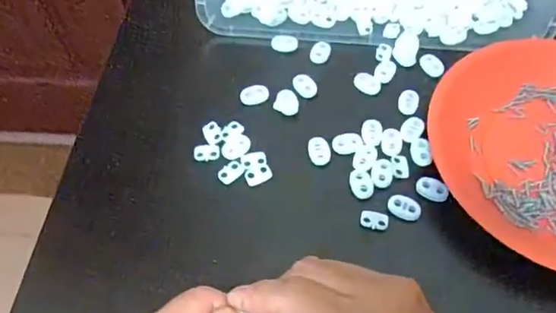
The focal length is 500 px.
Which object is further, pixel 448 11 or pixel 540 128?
pixel 448 11

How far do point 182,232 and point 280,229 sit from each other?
0.068 m

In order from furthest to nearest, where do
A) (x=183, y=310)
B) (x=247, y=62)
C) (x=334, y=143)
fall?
1. (x=247, y=62)
2. (x=334, y=143)
3. (x=183, y=310)

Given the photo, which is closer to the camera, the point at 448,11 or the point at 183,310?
the point at 183,310

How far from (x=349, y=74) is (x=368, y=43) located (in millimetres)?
37

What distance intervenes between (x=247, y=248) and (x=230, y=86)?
0.133m

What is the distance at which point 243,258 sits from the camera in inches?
13.45

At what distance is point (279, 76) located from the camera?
0.407 meters

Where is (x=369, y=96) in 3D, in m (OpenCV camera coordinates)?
(0.073, -0.047, 0.397)

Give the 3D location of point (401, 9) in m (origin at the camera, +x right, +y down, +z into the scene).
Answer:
(0.107, -0.127, 0.432)

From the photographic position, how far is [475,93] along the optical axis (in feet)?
1.256

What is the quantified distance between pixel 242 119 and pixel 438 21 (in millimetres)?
190

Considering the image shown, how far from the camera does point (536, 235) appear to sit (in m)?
0.333

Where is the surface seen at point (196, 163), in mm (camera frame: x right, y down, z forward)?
(-60, 5, 367)

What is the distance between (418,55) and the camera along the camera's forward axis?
417 mm

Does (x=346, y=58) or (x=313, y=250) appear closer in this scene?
(x=313, y=250)

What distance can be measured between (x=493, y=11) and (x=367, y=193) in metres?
0.209

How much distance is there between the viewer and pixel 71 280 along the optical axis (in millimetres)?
325

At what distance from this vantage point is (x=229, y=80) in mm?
403

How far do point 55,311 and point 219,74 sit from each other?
0.210m

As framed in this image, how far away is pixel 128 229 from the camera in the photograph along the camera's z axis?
0.345m

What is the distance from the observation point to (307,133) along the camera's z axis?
14.94 inches

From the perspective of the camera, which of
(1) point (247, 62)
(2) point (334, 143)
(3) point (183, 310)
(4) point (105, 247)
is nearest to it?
(3) point (183, 310)
